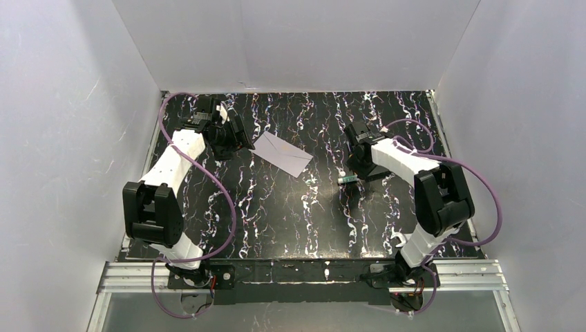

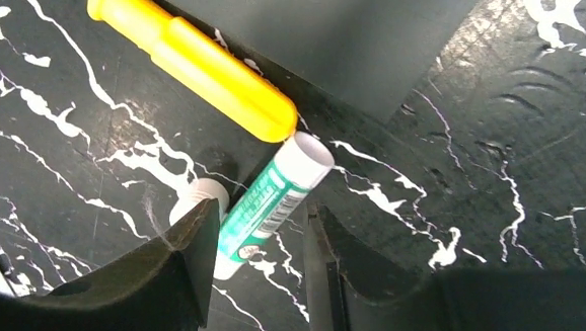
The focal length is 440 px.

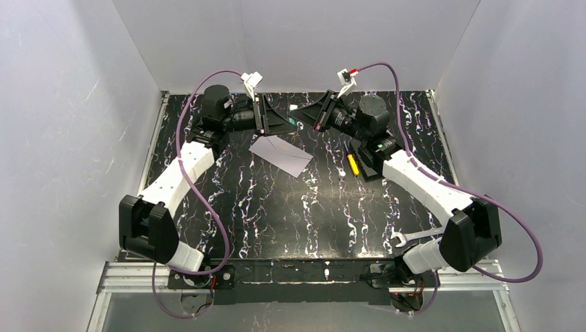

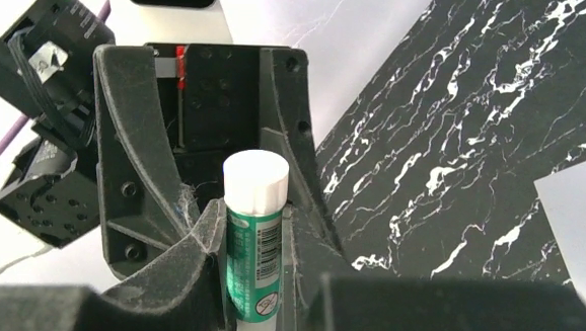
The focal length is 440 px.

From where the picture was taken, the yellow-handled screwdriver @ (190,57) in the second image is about 149 millimeters away.
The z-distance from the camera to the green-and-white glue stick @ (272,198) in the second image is 168 millimeters.
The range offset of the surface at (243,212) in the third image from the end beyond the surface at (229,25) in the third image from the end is 43 millimeters.
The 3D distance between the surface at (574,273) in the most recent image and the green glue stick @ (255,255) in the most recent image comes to 369 millimeters.
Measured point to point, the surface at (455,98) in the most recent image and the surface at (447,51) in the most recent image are 100 millimeters apart.
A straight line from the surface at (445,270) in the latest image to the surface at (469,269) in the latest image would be 28 millimeters long.
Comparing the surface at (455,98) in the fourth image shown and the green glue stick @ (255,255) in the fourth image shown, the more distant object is the surface at (455,98) in the fourth image shown.
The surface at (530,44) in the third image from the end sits 149 millimeters from the camera.
